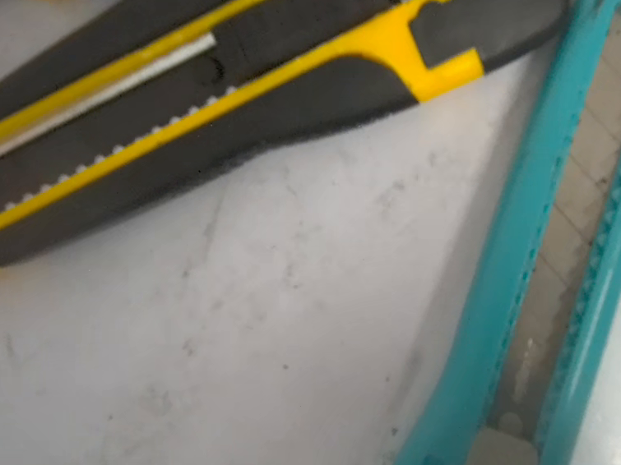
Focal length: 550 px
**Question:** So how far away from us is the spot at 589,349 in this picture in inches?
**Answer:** 3.9 in or so.

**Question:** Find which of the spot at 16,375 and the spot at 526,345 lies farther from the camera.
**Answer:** the spot at 16,375

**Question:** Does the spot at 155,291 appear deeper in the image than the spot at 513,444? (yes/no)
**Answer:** yes

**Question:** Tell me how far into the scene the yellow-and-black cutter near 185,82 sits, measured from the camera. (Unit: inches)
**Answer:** The yellow-and-black cutter near 185,82 sits about 4.5 in away.

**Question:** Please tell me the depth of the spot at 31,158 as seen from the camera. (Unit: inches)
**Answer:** It's roughly 4.9 in from the lens.

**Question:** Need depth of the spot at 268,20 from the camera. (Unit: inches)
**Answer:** Roughly 4.2 in.

